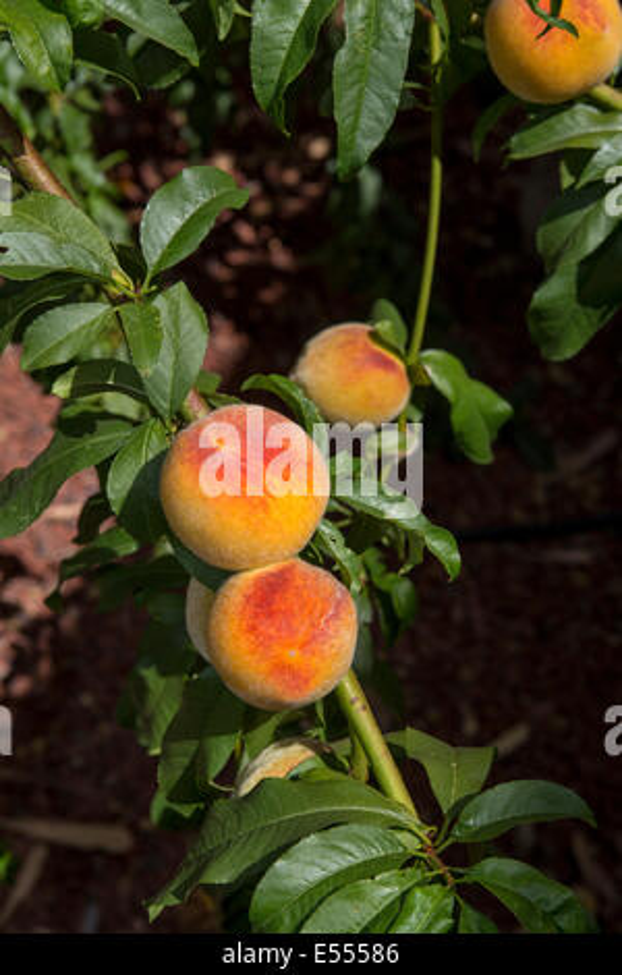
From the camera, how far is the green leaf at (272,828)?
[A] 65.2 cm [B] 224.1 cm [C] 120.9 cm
[A] 65.2 cm
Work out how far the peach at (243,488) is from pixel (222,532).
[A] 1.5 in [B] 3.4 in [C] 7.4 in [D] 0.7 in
[D] 0.7 in
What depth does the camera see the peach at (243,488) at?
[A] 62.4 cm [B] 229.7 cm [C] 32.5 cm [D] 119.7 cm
[A] 62.4 cm
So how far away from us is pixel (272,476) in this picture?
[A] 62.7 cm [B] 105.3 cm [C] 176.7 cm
[A] 62.7 cm
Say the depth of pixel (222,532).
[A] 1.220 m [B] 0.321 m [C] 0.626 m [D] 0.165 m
[C] 0.626 m
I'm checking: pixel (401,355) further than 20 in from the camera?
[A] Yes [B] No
[A] Yes
